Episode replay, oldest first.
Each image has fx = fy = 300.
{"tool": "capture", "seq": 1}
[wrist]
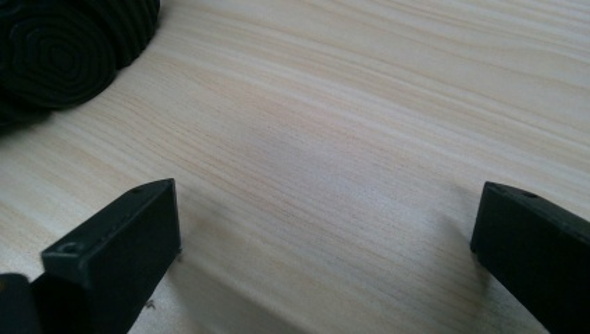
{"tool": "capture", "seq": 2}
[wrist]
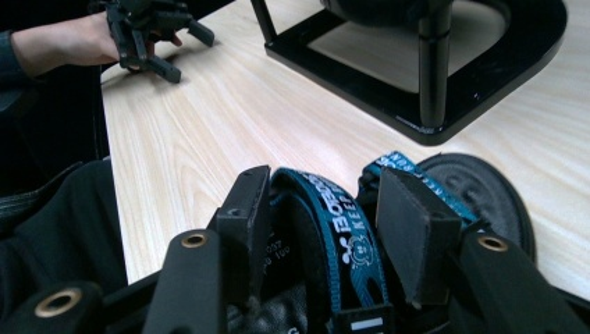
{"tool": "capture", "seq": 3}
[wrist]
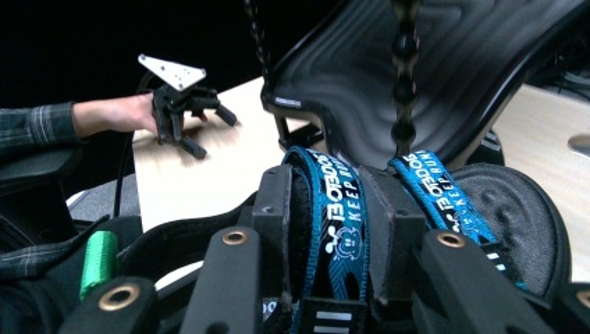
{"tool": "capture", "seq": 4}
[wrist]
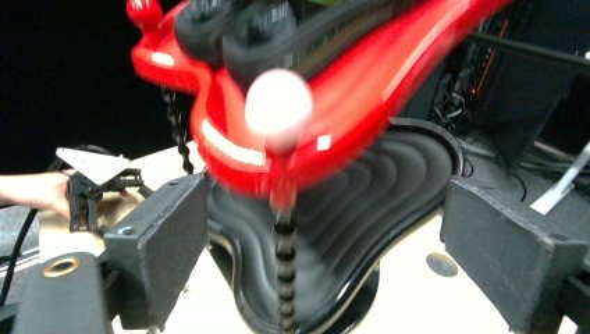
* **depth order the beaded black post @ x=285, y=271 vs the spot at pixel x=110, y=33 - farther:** spot at pixel x=110, y=33
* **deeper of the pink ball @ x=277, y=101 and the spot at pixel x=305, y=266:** spot at pixel x=305, y=266
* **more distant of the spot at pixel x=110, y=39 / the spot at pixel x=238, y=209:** spot at pixel x=110, y=39
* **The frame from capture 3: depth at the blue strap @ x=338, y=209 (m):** 0.090
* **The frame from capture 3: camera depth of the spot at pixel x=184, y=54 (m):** 1.215
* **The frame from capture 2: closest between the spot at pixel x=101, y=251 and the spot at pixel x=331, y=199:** spot at pixel x=331, y=199
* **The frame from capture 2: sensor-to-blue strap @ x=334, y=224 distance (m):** 0.095
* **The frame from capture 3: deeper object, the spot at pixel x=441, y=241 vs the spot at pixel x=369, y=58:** spot at pixel x=369, y=58
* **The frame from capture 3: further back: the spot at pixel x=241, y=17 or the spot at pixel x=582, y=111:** spot at pixel x=241, y=17
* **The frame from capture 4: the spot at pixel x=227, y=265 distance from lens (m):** 0.460
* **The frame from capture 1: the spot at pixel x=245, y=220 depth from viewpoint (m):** 0.107
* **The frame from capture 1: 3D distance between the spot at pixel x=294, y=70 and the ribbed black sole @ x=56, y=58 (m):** 0.091
